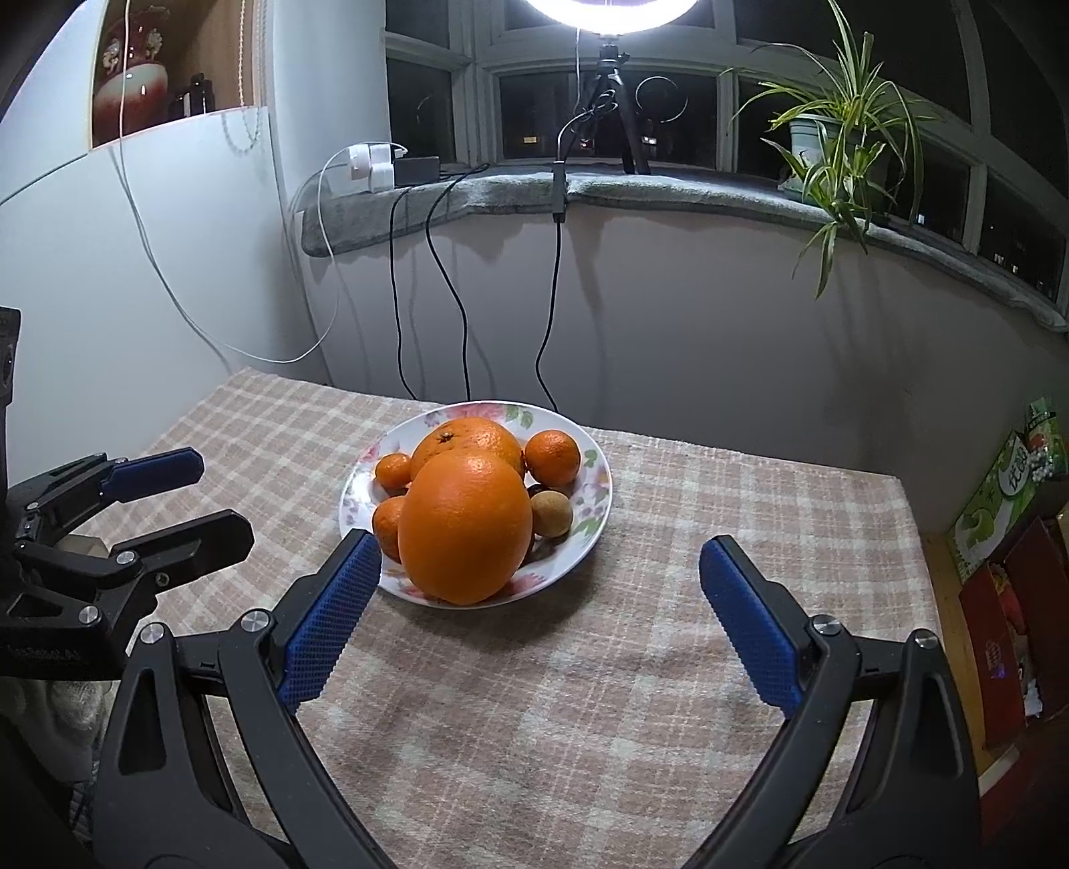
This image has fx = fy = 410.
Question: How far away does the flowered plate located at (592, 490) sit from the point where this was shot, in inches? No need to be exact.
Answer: Roughly 10 inches from the viewpoint.

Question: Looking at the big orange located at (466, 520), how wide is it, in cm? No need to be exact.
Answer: Probably around 6 centimetres.

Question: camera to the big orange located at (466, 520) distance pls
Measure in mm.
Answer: Around 170 millimetres.

